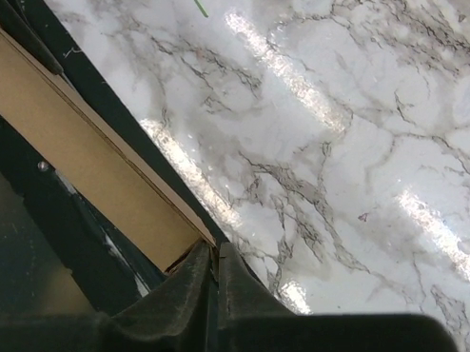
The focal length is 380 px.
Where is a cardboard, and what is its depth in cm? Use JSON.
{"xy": [36, 102], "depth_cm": 14.8}
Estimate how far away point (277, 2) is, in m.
0.346
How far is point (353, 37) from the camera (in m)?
0.328
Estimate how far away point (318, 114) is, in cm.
33.6
